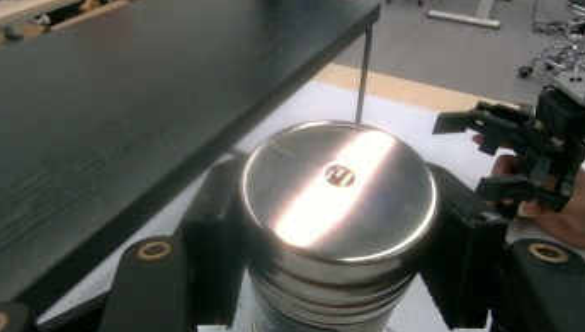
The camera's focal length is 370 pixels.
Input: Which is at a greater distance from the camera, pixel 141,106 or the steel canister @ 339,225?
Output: Pixel 141,106, by depth.
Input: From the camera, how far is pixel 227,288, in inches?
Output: Its depth is about 2.9in.
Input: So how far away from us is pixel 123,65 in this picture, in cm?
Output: Pixel 123,65 sits about 23.6cm away.
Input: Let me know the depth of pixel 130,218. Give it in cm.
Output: Roughly 14.6cm.
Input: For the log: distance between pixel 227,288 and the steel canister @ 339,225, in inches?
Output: Around 1.1in.
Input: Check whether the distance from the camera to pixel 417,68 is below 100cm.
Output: no
